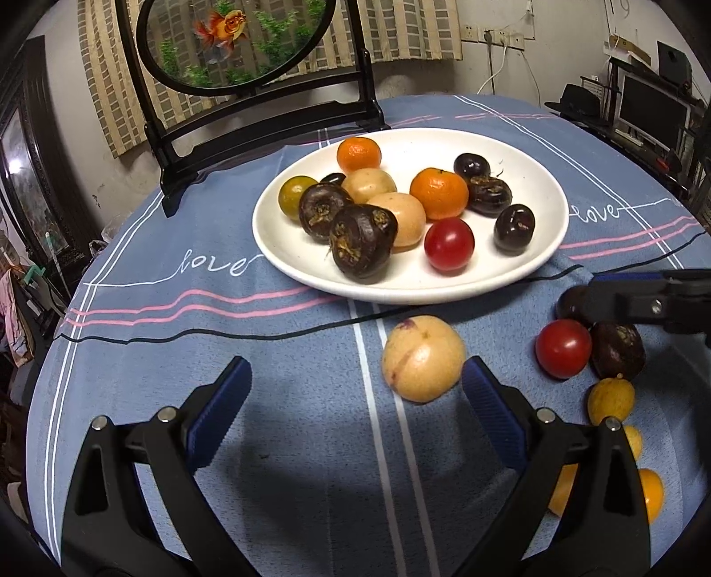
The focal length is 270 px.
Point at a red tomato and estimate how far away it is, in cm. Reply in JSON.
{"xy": [448, 239], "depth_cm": 14.7}
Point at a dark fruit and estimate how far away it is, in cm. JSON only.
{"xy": [319, 203], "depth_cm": 18.7}
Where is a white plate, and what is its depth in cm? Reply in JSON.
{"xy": [423, 151], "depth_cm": 27.6}
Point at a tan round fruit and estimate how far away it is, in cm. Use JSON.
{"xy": [425, 353], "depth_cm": 11.1}
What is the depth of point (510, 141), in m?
0.29
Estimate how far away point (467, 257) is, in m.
0.15
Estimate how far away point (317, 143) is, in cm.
39.6
